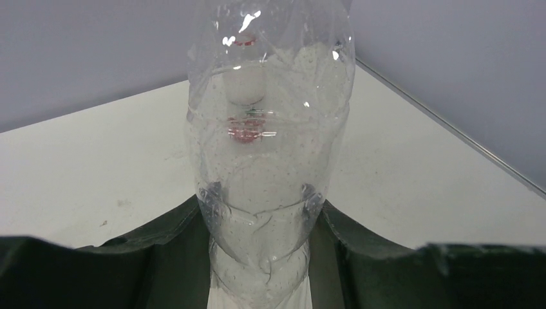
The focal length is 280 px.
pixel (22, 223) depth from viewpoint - 40 cm
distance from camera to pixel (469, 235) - 43 cm
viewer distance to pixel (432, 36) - 61 cm
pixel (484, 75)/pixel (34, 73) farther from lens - pixel (484, 75)
